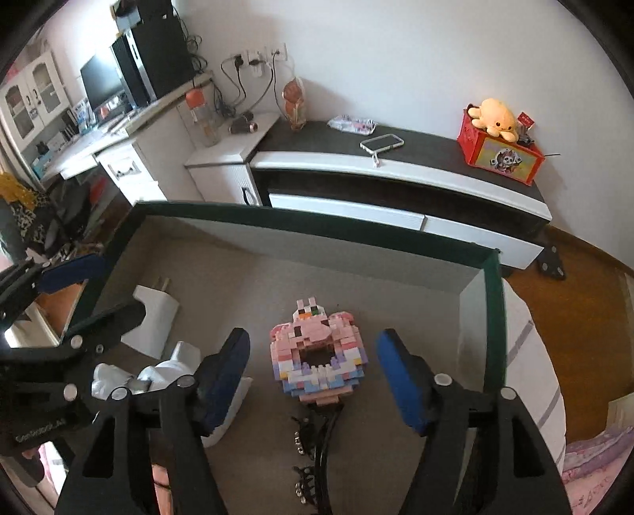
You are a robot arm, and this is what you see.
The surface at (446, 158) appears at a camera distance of 0.731 m.
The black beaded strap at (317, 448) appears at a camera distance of 0.106 m.
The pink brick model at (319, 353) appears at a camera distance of 0.137 m.
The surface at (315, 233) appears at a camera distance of 0.149 m.
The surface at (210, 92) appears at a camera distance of 0.807 m.
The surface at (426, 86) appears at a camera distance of 0.658 m.
